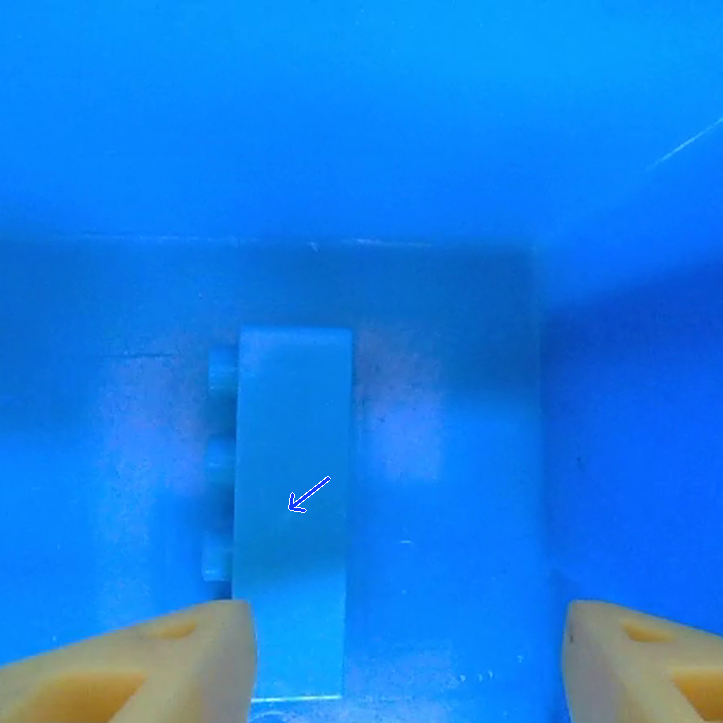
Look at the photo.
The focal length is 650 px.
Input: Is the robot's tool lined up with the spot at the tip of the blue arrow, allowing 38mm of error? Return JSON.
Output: {"answer": true}
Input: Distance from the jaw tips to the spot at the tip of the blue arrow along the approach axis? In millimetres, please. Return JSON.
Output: {"answer_mm": 19}
